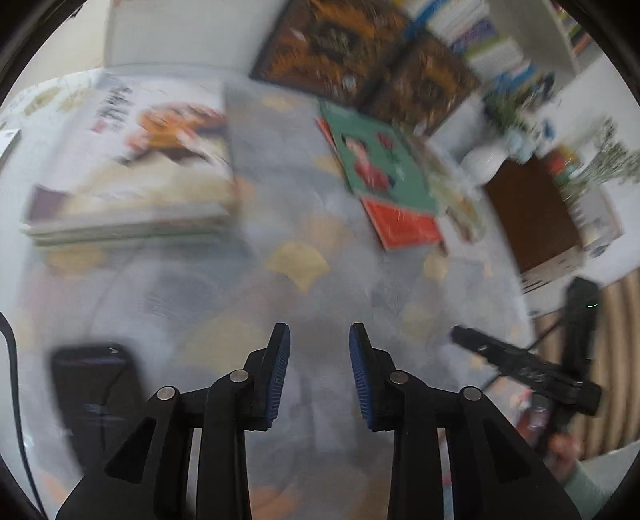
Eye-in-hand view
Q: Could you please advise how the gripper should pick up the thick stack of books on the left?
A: Grip firmly and keep it level.
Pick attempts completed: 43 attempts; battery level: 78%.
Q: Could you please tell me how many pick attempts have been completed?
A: 43 attempts.
Q: How far is the red book at (x=405, y=226) from where the picture was taken? (in mm) Number only.
A: 291
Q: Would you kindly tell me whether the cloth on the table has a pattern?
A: Yes, it does.
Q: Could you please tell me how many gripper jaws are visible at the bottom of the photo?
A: There are two gripper jaws.
